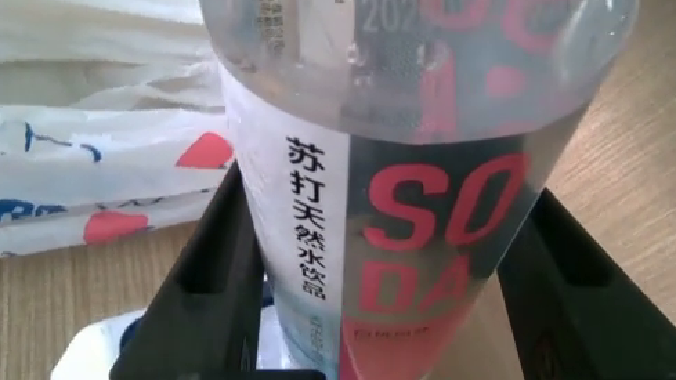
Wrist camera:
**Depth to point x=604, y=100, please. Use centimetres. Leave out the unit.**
34.0

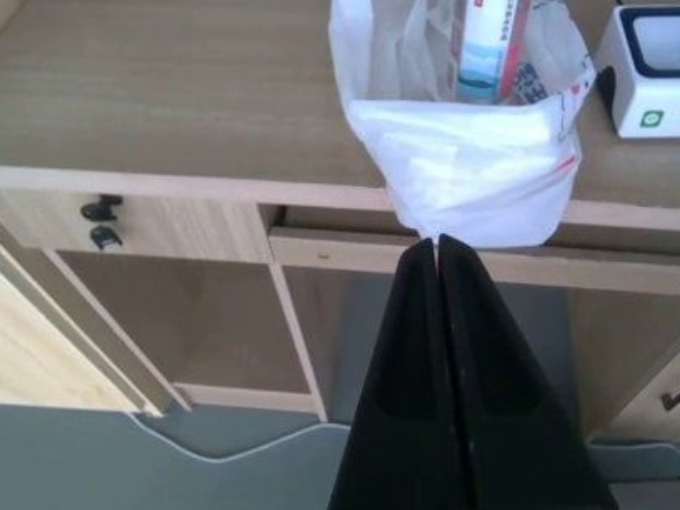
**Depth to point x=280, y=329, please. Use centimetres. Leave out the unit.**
101.2

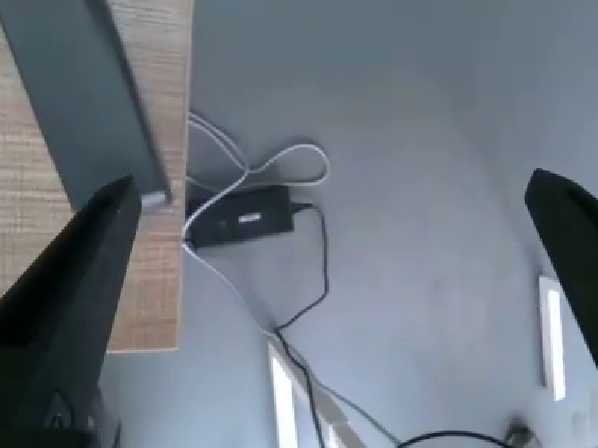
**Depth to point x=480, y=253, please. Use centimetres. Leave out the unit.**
122.3

